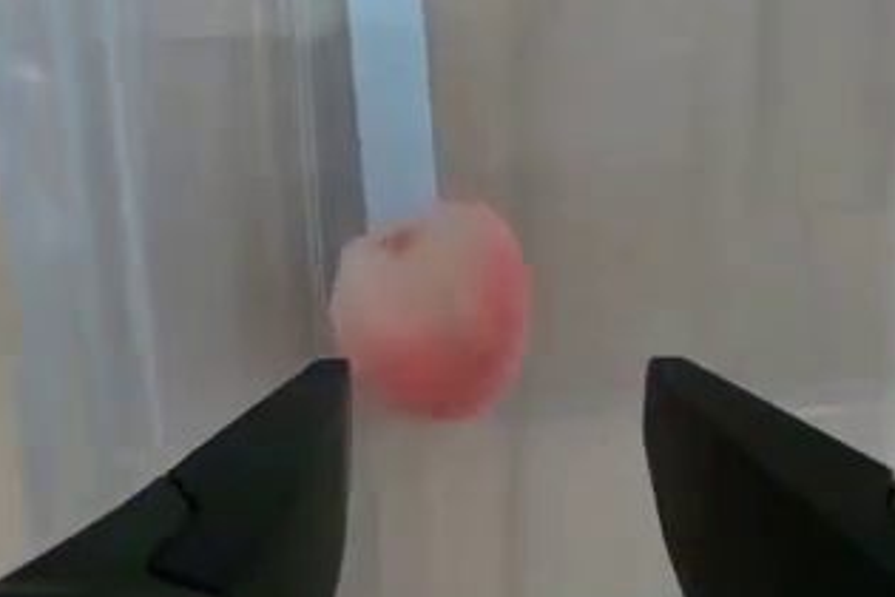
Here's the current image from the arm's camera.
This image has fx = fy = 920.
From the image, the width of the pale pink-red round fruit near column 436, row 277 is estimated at 3 centimeters.
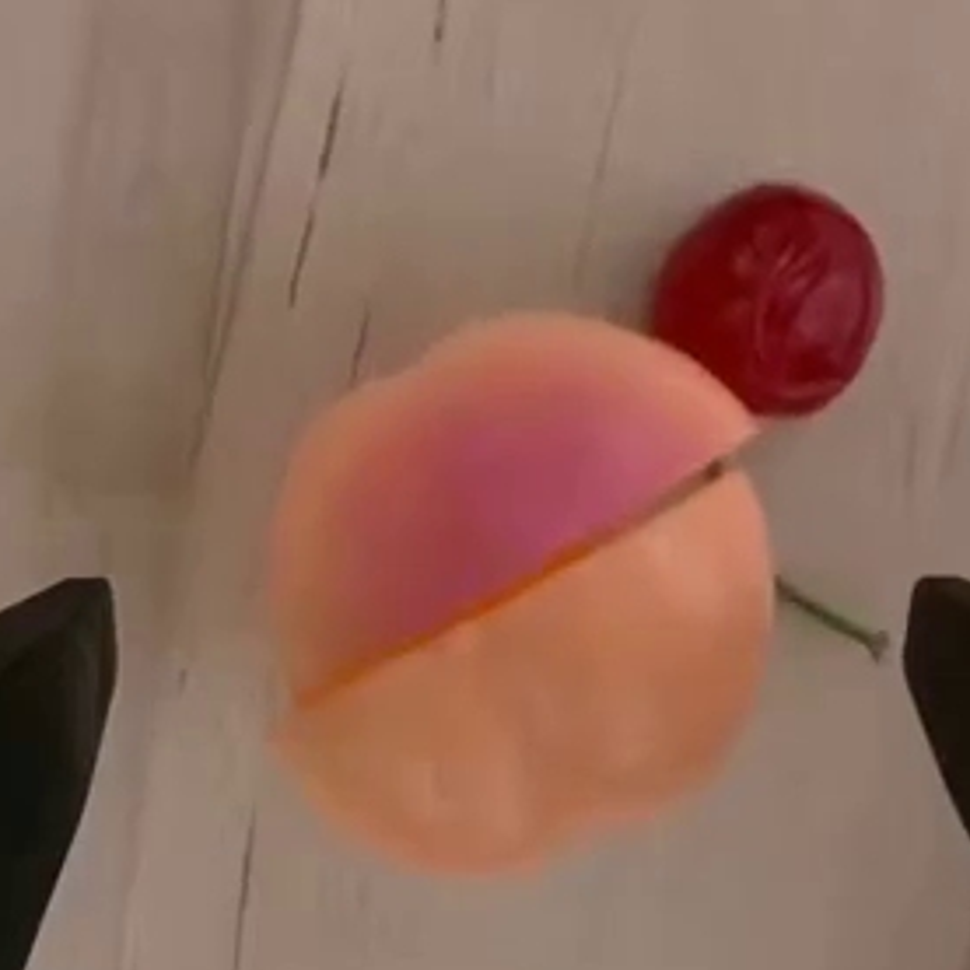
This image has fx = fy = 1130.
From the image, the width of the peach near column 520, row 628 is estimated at 5 centimeters.
